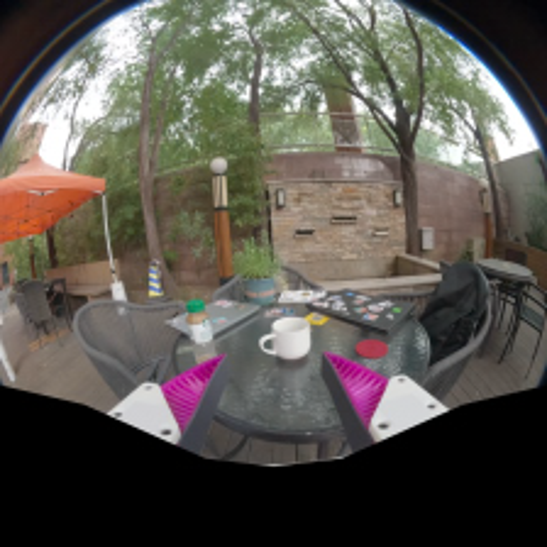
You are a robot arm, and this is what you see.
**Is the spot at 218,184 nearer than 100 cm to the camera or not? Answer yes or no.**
No

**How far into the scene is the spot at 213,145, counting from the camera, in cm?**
300.1 cm or so.

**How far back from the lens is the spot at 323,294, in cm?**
I'd estimate 98.6 cm.

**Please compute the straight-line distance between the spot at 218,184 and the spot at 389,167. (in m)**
Best guess: 3.396 m.

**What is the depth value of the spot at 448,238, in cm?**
370.4 cm or so.

